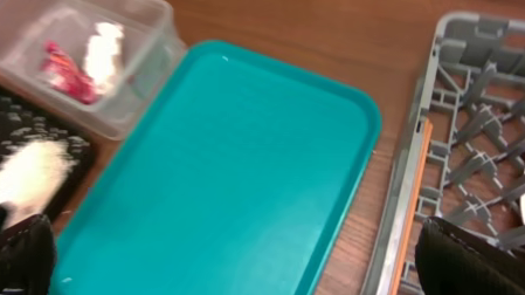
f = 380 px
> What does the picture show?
A teal tray lies on a brown wooden surface between a grey rack and some blurry containers, with dark gripper fingers at the lower edges.
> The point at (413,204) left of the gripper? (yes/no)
No
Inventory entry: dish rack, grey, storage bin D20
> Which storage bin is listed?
Bin D20
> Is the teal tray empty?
Yes, nothing is on the visible part of it.
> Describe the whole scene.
A teal tray with rounded corners sits on a brown wood-grain surface. To its right is a grey slotted rack with a thin orange stick along its side, and to its left are a clear container with pink and white items and a black item with something white on it. Dark gripper fingers show at the lower left and lower right.
